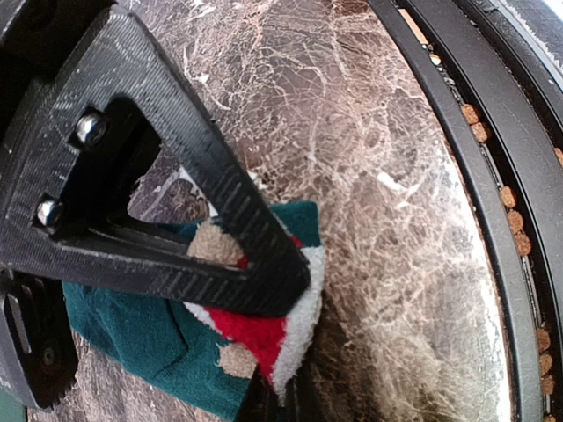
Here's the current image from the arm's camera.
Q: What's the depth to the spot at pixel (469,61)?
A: approximately 9.7 cm
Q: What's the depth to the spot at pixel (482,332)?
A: approximately 7.4 cm
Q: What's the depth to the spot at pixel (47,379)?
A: approximately 7.5 cm
